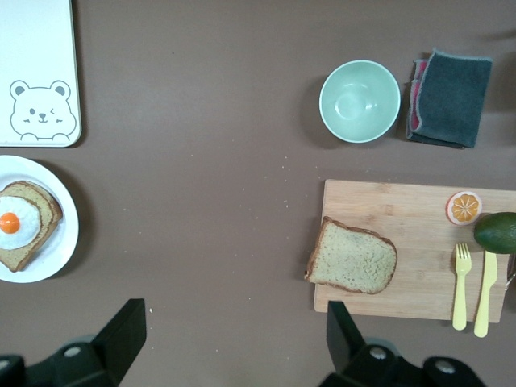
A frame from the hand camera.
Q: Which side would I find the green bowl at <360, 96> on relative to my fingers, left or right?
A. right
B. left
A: A
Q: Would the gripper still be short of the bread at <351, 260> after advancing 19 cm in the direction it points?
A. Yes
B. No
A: A
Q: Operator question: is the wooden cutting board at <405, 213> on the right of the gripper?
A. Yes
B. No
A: A
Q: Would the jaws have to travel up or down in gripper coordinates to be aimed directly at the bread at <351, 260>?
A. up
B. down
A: B
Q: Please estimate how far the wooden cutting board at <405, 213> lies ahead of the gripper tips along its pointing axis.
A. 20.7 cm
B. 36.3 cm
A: B
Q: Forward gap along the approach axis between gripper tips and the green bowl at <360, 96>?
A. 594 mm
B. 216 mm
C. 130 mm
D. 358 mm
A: D
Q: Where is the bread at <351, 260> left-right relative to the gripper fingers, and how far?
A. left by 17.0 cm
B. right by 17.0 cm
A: B
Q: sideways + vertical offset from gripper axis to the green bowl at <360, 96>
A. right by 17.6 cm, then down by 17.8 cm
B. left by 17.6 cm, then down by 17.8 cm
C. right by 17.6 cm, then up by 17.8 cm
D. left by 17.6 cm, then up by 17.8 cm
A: C
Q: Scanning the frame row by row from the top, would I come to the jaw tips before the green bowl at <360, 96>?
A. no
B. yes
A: A
